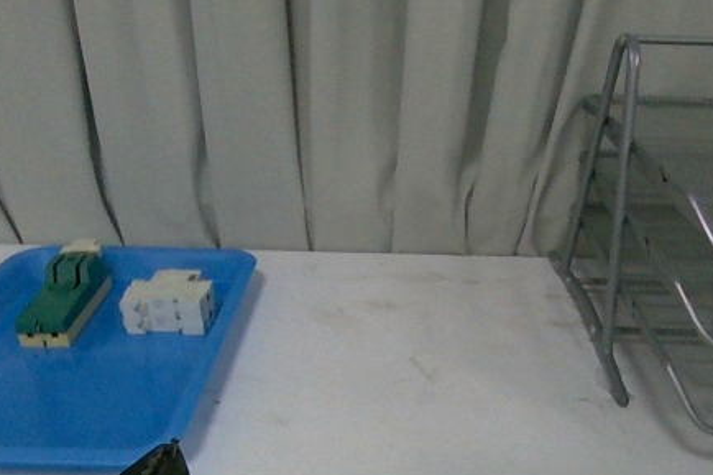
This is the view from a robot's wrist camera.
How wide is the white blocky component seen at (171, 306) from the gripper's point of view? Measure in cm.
It measures about 8.3 cm.
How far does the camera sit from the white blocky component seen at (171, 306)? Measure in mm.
The depth is 588 mm.
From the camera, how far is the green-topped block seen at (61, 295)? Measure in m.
Around 0.610 m.
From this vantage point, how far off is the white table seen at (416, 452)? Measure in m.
I'd estimate 0.480 m.
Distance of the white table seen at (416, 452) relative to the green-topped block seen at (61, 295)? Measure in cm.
36.9 cm or so.
